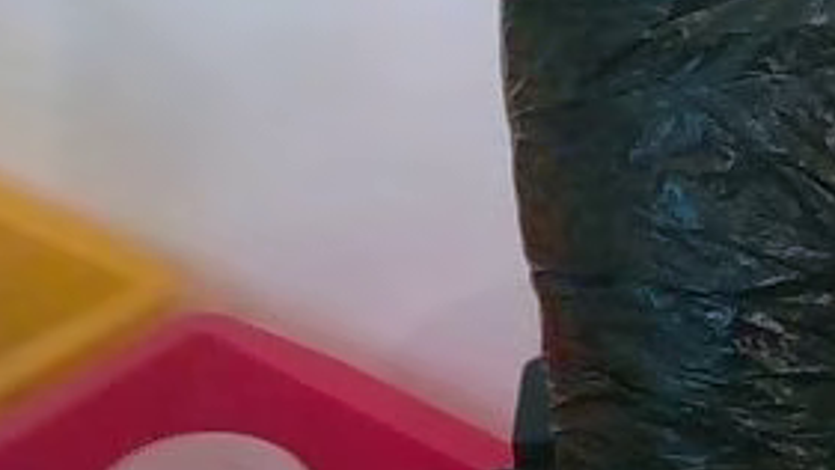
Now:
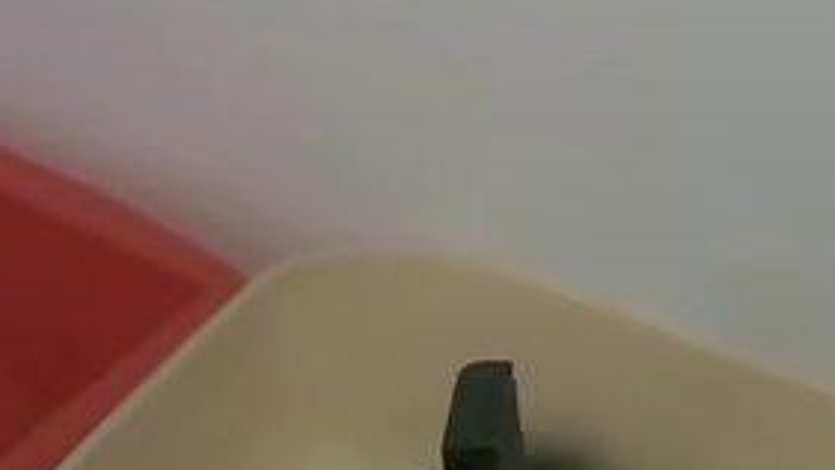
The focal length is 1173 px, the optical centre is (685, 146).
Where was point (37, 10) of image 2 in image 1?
[471, 295]
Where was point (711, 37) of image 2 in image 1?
out of view
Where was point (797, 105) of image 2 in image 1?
out of view
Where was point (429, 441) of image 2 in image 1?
out of view
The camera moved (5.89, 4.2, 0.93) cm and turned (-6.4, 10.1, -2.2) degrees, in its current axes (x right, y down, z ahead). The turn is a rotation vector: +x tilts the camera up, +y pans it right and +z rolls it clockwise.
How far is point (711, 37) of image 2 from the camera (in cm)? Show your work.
Match in image 1: out of view, so can't triangulate
Depth by eye ~ 30.0 cm
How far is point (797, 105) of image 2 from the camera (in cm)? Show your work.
Match in image 1: out of view, so can't triangulate
Depth by eye ~ 30.3 cm
